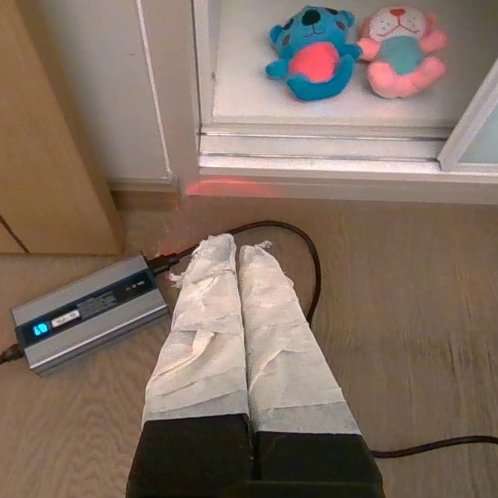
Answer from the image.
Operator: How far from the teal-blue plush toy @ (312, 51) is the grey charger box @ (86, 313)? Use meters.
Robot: Approx. 0.559 m
